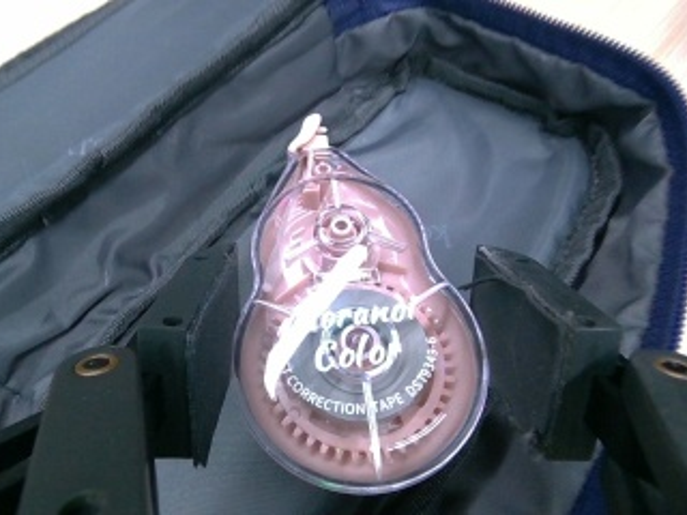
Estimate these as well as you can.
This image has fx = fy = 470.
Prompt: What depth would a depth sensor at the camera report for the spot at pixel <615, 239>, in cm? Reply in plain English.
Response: I'd estimate 14.1cm.

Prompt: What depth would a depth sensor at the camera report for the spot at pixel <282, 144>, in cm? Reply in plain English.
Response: I'd estimate 17.1cm.

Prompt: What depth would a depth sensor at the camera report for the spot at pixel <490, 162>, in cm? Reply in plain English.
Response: I'd estimate 17.1cm.

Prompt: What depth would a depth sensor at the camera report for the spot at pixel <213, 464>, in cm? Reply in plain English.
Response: I'd estimate 12.4cm.

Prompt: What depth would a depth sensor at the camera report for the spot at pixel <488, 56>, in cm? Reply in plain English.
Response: I'd estimate 17.0cm.

